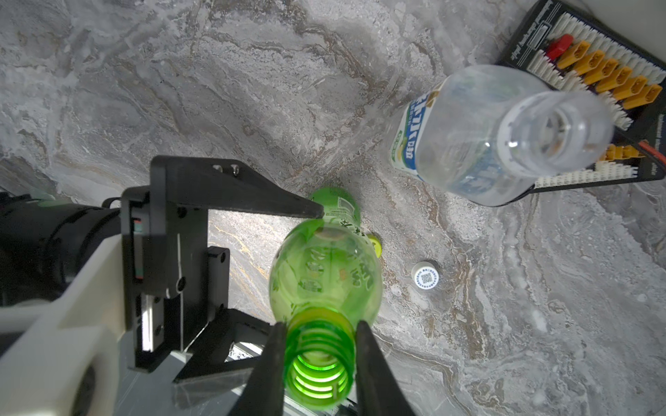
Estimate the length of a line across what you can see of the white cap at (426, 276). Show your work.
Real size ~ 3.4 cm
Edge pixels: (418, 262), (432, 287)
Size in pixels = sqrt((432 - 418)**2 + (287 - 262)**2) = 29 px
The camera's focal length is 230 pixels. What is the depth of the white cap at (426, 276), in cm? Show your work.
Distance from the camera = focal length * real size / size in pixels = 230 * 3.4 / 29 = 27.0 cm
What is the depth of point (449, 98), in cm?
12.4
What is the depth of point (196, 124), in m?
0.29
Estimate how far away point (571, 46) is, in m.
0.22
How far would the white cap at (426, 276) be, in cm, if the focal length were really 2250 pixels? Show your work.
Distance from the camera = focal length * real size / size in pixels = 2250 * 3.4 / 29 = 263.8 cm
